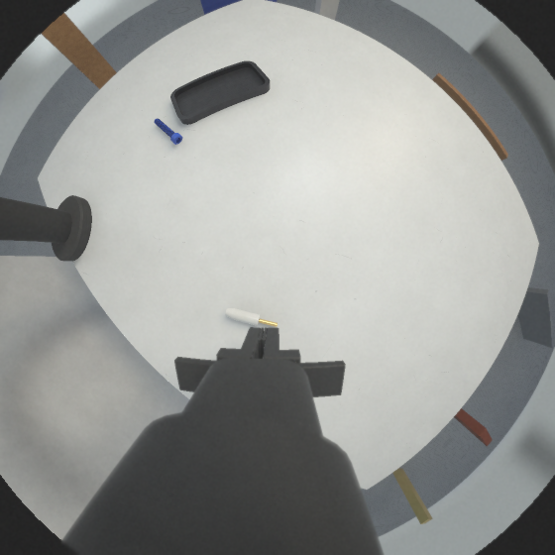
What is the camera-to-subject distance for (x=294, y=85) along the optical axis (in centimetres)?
18.6

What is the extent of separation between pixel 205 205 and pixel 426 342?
0.959 feet

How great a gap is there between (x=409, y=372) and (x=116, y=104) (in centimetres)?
57.0

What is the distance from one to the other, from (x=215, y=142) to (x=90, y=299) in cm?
52.5

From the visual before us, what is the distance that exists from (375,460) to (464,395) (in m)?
0.177

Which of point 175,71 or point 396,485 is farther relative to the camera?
point 396,485

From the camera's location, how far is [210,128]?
18.9cm

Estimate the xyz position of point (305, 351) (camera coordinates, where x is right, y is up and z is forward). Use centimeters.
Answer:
(2.8, -7.4, 20.2)

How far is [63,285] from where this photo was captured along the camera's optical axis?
1.121 feet

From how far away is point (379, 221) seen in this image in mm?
195

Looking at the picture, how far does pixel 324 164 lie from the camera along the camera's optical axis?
192 mm

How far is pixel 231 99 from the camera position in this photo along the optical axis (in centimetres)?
17.7

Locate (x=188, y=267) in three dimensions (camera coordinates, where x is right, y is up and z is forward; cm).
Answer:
(-8.8, 1.0, 19.7)

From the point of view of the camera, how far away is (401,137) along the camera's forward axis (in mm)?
190

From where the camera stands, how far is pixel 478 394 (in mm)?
1069

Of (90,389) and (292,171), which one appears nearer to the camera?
(292,171)

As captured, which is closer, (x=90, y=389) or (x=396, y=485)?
(x=90, y=389)
